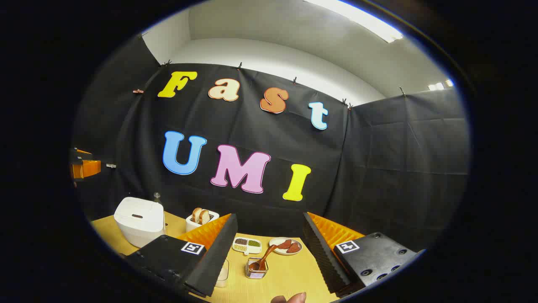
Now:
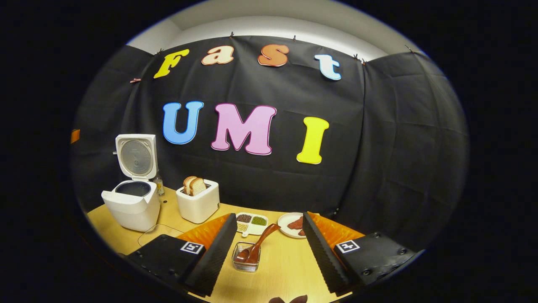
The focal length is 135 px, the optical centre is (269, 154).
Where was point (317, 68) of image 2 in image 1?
[308, 118]
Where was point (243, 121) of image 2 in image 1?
[241, 164]
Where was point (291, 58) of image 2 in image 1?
[288, 105]
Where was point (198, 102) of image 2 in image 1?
[201, 138]
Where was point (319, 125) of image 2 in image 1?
[303, 171]
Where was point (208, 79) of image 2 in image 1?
[212, 113]
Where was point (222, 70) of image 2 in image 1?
[227, 106]
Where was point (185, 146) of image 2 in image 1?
[184, 176]
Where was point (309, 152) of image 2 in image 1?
[293, 192]
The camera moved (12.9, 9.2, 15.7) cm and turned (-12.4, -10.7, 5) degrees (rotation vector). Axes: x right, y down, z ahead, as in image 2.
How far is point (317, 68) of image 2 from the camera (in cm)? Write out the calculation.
Same point in image 1: (308, 118)
Lens distortion: too large to triangulate
Depth ≈ 70.3 cm
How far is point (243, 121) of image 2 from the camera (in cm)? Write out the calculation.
Same point in image 1: (241, 164)
Lens distortion: too large to triangulate
Depth ≈ 74.9 cm
